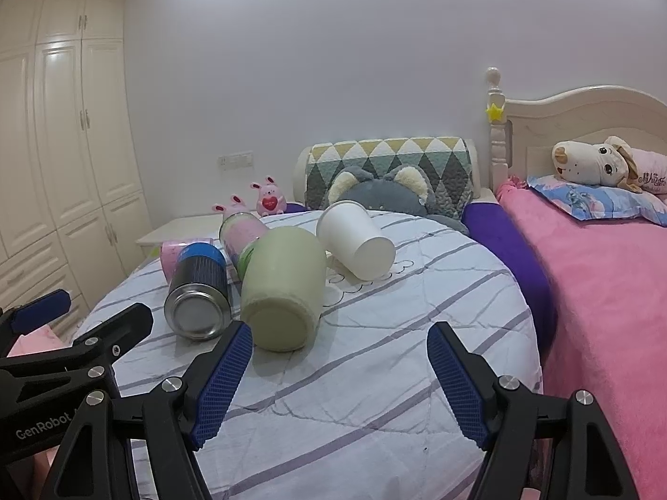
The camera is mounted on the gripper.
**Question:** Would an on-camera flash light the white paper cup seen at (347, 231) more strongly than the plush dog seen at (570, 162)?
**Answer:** Yes

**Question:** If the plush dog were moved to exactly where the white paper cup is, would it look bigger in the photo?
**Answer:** Yes

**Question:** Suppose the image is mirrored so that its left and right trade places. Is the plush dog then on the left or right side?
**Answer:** Left

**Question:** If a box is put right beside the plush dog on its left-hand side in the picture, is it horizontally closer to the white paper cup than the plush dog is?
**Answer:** Yes

